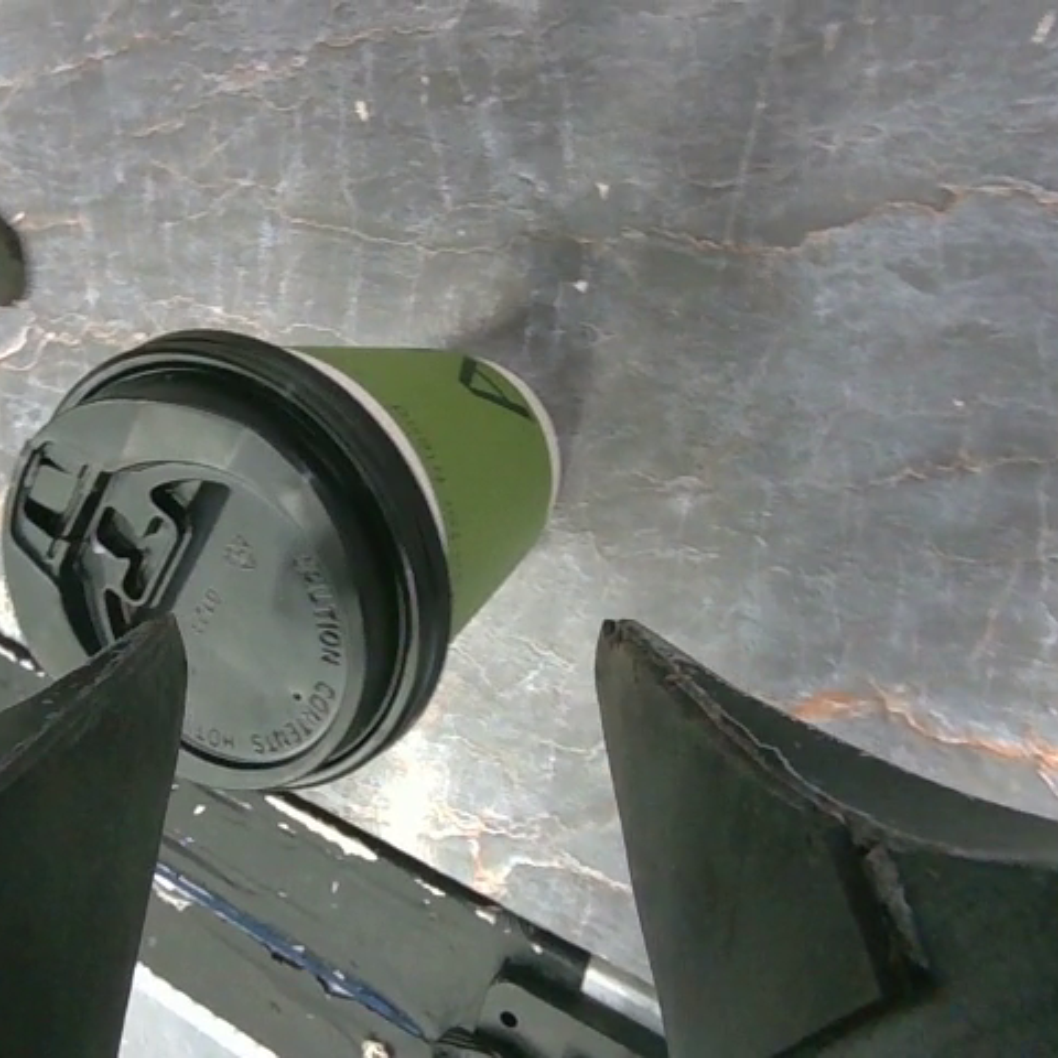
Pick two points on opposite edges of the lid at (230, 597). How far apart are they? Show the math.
Real span: about 7.8 cm
Endpoints: (46, 428), (371, 726)
Span in the image = sqrt((371 - 46)^2 + (726 - 428)^2) = 441 px
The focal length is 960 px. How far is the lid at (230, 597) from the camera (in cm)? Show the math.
Depth = focal length * real span / span in the image = 960 * 7.8 / 441 = 17.0 cm
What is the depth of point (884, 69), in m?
0.203
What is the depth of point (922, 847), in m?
0.061
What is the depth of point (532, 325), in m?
0.255
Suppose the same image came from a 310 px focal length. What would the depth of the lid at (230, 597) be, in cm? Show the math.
Depth = focal length * real span / span in the image = 310 * 7.8 / 441 = 5.5 cm
